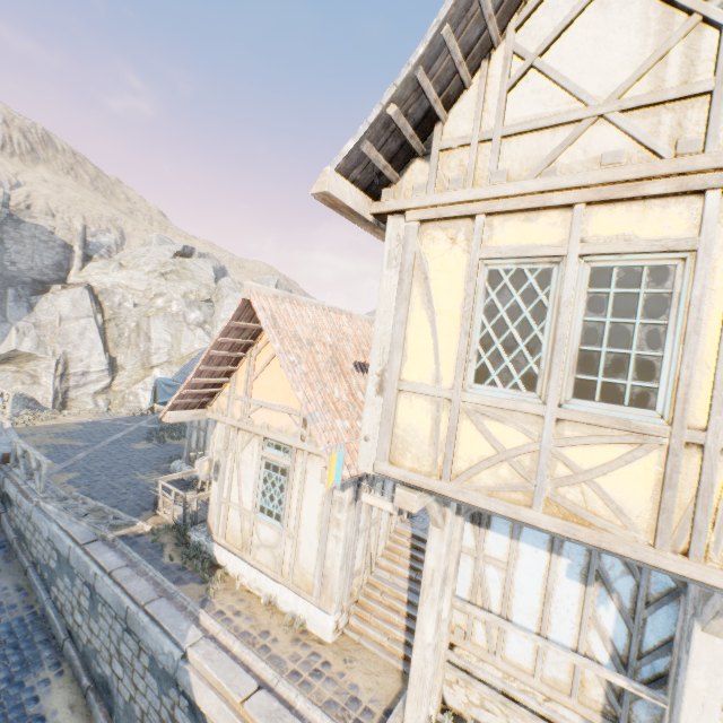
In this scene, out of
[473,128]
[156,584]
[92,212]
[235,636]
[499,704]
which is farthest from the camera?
[92,212]

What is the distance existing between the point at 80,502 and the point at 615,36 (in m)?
14.2

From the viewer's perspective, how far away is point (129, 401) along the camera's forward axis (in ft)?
107

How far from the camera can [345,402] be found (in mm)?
7031

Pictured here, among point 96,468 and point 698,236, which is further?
point 96,468

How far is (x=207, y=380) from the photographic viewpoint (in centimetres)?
796

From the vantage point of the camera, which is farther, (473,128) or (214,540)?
(214,540)

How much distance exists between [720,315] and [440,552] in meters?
3.95

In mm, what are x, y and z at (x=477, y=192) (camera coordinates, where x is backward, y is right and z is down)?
(-3607, 1156, -1685)

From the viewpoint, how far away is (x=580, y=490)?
3094 millimetres

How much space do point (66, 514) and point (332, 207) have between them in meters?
10.7

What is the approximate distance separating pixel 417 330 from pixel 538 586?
415cm

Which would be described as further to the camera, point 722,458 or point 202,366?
point 202,366

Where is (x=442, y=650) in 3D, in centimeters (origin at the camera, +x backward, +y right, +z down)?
(-534, 119, 426)

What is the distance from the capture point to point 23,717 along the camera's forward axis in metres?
7.11

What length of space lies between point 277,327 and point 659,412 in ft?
18.3

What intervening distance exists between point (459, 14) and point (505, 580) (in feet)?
22.1

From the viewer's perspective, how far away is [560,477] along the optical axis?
3.17 m

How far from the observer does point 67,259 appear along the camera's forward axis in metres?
35.5

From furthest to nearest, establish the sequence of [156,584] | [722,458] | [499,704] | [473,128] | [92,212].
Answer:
[92,212], [156,584], [499,704], [473,128], [722,458]

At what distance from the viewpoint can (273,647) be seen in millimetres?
6371

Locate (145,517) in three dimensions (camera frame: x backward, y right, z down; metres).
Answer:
(-10.14, -6.07, 4.39)

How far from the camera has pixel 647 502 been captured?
284 centimetres
